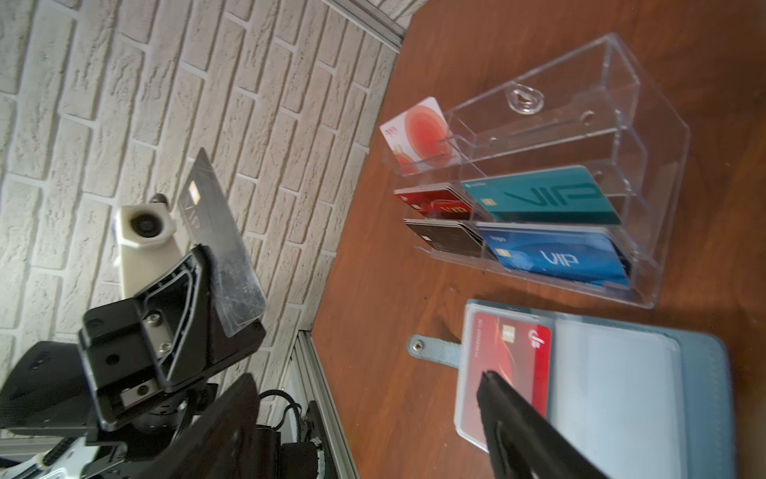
Euclidean distance, fingertips → the red credit card at (512, 345) (mm)? Leave out the unit.
Answer: 148
